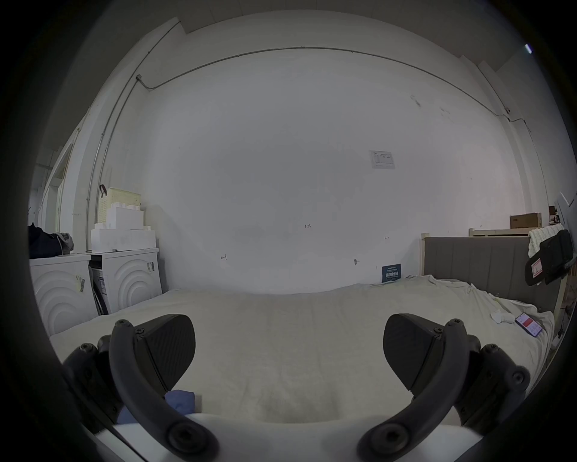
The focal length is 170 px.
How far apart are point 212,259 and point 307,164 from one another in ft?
3.406

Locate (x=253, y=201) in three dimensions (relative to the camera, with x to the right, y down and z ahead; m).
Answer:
(-0.262, -0.226, 1.237)

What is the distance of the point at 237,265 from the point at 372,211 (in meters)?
1.094

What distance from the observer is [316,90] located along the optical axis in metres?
1.240

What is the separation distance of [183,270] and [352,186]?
1533mm

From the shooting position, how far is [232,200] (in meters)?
1.247

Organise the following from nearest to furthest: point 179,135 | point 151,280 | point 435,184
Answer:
point 151,280
point 435,184
point 179,135

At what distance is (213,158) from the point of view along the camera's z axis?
1269 millimetres

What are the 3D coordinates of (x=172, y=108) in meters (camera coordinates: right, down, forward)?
(-1.365, -1.444, 1.335)

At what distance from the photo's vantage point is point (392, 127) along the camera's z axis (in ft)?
3.893

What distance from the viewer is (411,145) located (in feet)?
3.844

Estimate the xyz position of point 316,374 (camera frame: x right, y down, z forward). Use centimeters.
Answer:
(7.6, 39.8, 36.3)

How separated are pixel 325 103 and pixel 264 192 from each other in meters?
1.004

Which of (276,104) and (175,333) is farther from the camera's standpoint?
(276,104)

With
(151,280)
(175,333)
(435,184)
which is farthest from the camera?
(435,184)

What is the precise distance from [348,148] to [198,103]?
159.8 cm

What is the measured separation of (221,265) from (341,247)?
92.0cm

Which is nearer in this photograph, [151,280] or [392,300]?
[392,300]

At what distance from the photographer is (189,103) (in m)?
1.322

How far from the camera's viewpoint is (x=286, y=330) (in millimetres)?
622

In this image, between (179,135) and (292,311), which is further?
(179,135)

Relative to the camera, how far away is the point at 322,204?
120.8 cm

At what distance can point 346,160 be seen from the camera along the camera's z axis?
120.7cm
